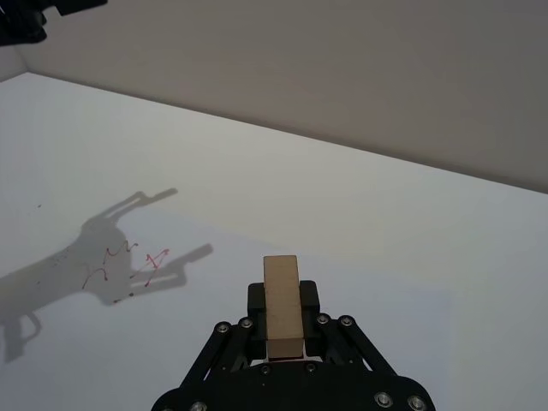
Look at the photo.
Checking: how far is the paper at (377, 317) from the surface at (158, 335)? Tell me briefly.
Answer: Close to 14.4 centimetres.
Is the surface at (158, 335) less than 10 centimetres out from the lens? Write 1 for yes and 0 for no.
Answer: 0
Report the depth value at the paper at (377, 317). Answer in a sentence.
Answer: The depth is 21.6 centimetres.
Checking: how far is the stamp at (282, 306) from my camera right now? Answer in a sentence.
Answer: The depth is 15.7 centimetres.
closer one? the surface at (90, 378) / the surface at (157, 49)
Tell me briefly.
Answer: The surface at (90, 378), it seems.
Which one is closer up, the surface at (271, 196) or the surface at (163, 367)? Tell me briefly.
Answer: the surface at (163, 367)
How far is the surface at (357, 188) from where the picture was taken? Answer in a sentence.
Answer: The depth is 30.1 centimetres.
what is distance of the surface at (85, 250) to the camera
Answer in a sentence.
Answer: It's 27.8 centimetres away.
